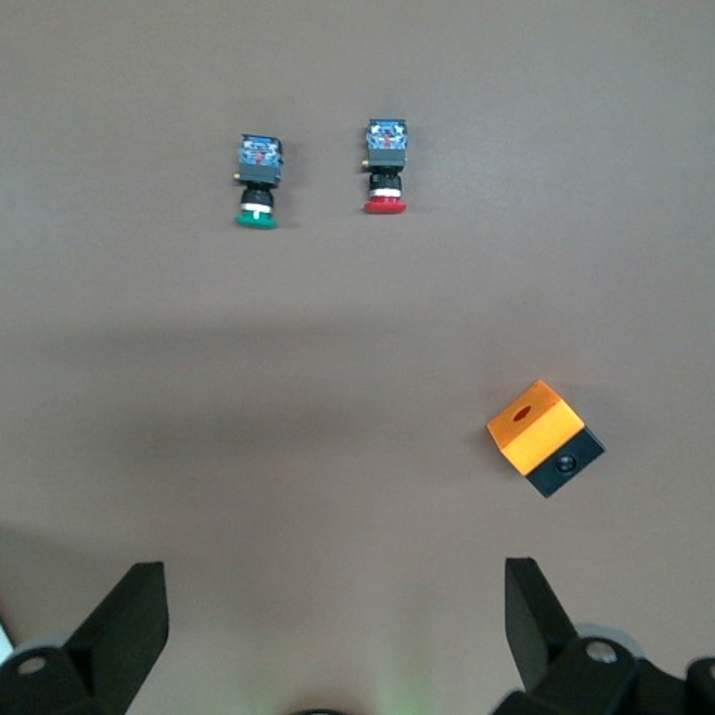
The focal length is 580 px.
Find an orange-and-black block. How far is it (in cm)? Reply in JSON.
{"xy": [538, 432], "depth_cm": 51.3}
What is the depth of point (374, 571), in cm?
62.9
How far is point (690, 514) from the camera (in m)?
0.609
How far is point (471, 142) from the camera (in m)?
0.531
